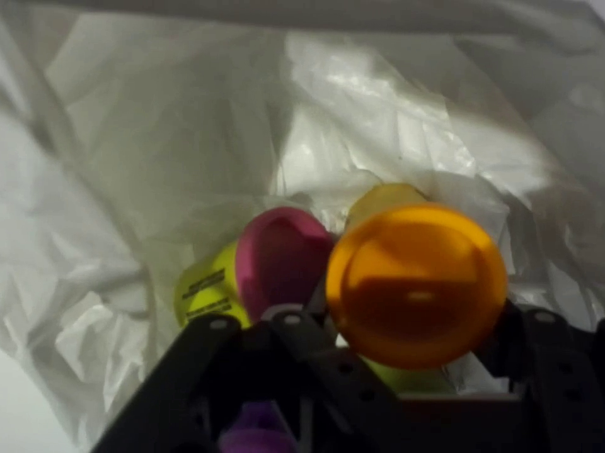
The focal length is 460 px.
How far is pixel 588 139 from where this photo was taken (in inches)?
6.42

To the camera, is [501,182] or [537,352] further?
[501,182]

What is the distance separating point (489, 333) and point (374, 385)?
0.069m

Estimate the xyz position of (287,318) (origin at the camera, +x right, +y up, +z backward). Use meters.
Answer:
(-0.004, -0.025, -0.123)

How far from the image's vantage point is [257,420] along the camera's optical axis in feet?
0.618

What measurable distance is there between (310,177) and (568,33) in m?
0.107

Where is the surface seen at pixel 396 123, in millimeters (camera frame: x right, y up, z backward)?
(37, 41, -180)

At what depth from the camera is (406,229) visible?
14.6 cm

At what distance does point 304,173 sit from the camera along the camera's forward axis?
20.3cm

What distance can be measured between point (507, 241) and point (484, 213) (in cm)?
1.7

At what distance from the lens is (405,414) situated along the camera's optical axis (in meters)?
0.080

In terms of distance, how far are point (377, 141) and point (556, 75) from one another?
0.065 metres

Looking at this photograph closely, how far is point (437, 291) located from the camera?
5.79 inches

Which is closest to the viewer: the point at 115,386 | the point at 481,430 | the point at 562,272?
the point at 481,430

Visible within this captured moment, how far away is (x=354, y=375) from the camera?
9.3 cm

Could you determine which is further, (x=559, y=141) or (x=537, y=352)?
(x=559, y=141)

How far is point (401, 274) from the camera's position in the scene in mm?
148

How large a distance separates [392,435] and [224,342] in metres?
0.050

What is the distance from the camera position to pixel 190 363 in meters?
0.104

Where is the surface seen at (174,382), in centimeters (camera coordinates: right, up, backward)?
(-2.7, -3.3, -9.7)

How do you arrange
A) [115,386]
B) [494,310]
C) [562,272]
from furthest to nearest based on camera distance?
[562,272], [115,386], [494,310]

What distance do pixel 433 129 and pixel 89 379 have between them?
6.12 inches

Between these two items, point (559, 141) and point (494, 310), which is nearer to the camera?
point (494, 310)
